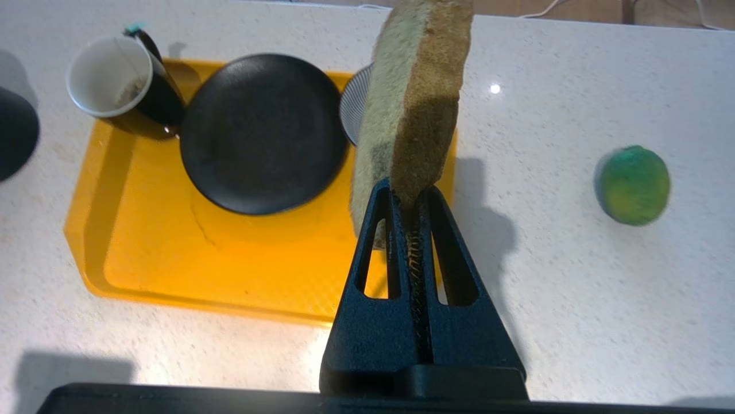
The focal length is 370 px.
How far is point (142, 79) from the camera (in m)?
0.41
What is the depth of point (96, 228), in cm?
42.8
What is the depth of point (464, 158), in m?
0.44
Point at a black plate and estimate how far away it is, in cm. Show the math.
Location: (264, 141)
Endpoints: (250, 55), (273, 212)
Span in the image = sqrt((273 - 250)**2 + (212 - 55)**2) = 159 px
Actual span ~ 19.4 cm
Distance from the camera = focal length * actual span / span in the image = 370 * 19.4 / 159 = 45.1 cm
